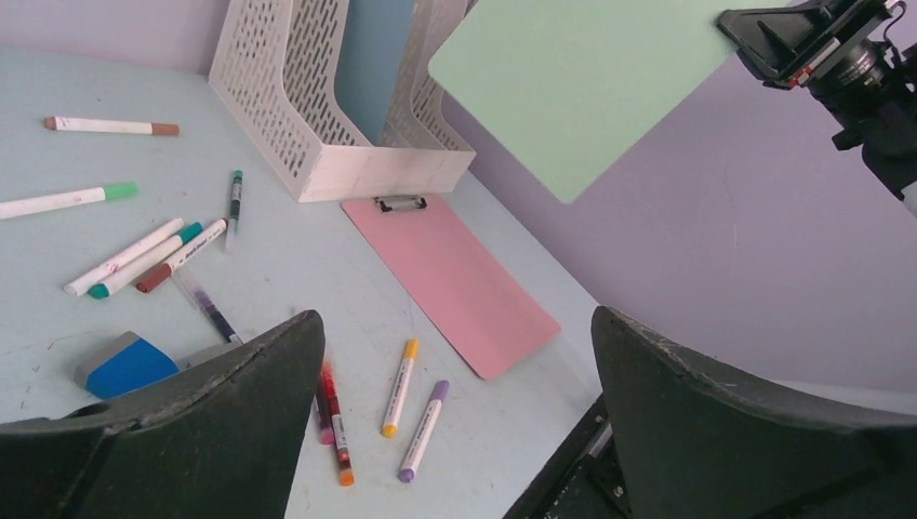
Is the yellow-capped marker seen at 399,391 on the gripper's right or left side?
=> Left
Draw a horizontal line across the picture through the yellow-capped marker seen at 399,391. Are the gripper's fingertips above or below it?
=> Above
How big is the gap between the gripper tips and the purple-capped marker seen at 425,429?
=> 12.8 inches
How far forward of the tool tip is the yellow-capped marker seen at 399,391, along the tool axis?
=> 4.3 inches
